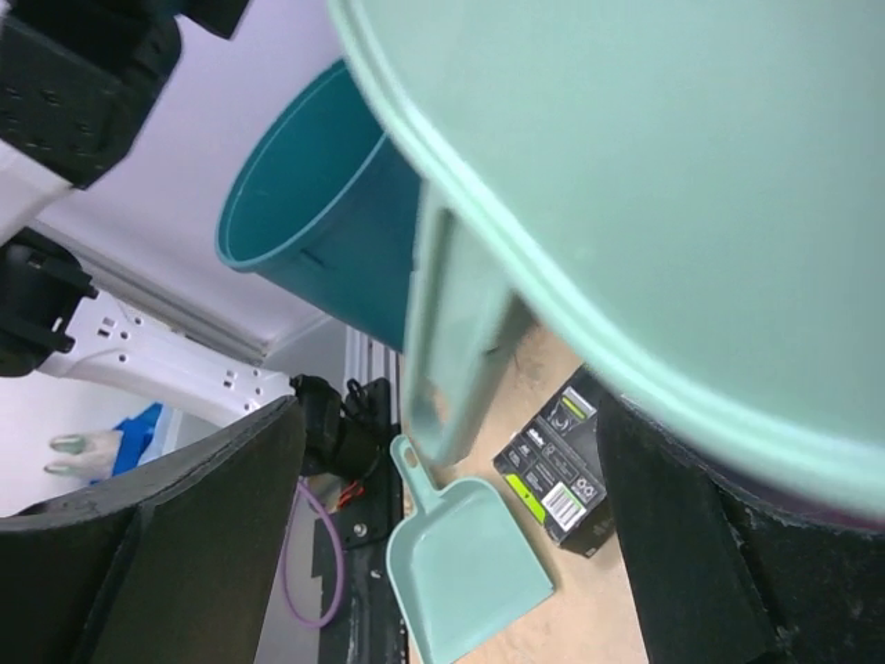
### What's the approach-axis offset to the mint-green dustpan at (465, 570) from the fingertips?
Roughly 7.5 cm ahead of the tips.

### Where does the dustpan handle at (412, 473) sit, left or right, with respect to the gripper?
Going by the photo, left.

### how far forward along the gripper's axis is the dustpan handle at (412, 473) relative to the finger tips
I'd say 17.2 cm.

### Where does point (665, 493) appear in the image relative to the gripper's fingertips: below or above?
In the image, point (665, 493) is below the gripper's fingertips.

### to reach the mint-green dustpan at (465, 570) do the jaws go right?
Yes

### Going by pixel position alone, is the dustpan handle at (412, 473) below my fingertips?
Yes.

